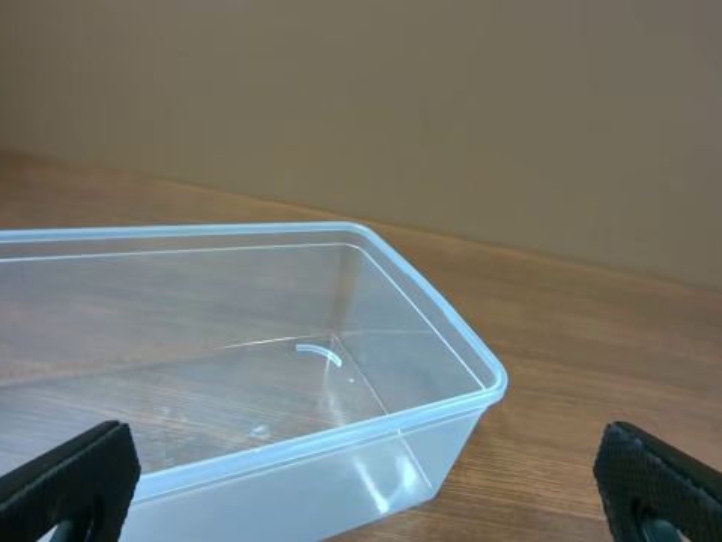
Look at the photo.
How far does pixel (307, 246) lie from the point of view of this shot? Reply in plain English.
I'd say 0.356 m.
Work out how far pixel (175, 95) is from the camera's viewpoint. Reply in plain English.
I'd estimate 0.566 m.
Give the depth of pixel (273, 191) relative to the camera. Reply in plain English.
0.618 m.
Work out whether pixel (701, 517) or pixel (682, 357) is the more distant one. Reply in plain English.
My answer is pixel (682, 357).
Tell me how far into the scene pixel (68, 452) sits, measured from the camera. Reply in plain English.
0.078 m from the camera.
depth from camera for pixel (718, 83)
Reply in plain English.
Maybe 0.517 m.
